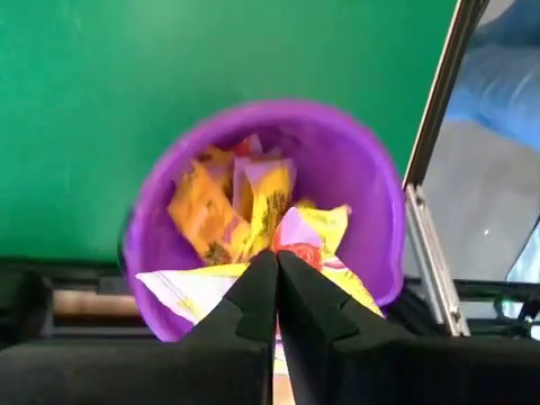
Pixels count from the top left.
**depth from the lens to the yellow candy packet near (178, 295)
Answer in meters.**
Approx. 0.139 meters.

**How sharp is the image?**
Somewhat blurry and soft.

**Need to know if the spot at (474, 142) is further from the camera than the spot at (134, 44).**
Yep.

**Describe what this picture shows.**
A dark gripper is at a yellow, white and red wrapper over a round purple container holding more colourful wrapped items, on a green surface.

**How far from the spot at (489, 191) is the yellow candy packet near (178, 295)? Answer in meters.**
Approx. 1.774 meters.

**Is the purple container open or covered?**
The purple container is open at the top, with no lid on it.

